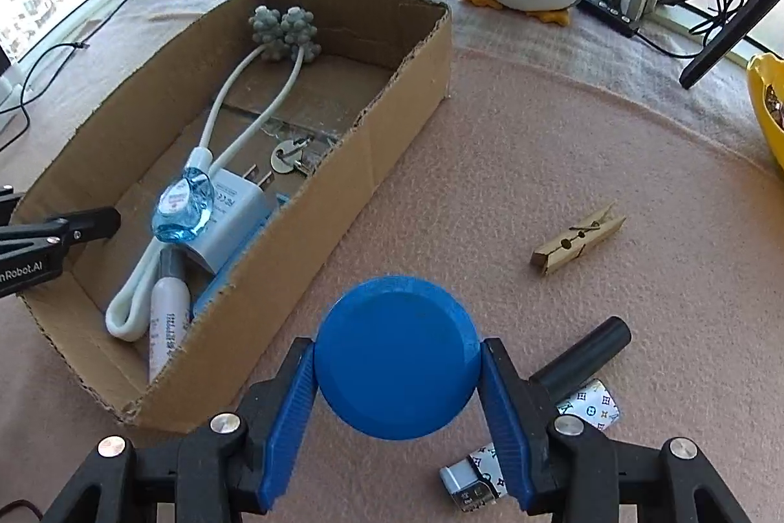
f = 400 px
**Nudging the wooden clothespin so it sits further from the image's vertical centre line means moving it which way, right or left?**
right

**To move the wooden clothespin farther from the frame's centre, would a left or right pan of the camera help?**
left

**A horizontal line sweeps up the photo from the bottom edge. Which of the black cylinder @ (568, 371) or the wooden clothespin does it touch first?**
the black cylinder

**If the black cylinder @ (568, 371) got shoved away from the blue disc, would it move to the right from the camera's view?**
yes

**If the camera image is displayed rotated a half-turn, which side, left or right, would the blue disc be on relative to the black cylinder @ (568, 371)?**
right

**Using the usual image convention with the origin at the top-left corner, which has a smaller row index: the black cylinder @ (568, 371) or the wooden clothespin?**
the wooden clothespin

